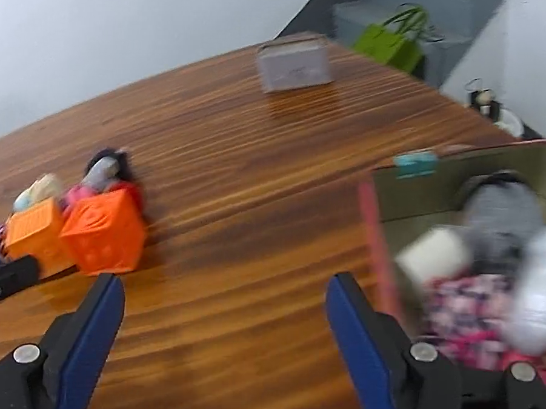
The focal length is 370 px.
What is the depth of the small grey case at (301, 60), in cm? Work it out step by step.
Physical size ~ 10.8 cm
Edges: (257, 66), (328, 57)
Apparent size = sqrt((328 - 257)**2 + (66 - 57)**2) = 72 px
Distance from the camera = focal length * physical size / apparent size = 370 * 10.8 / 72 = 55.5 cm
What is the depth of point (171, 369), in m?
0.222
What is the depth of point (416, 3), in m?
1.331
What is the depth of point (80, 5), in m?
1.710
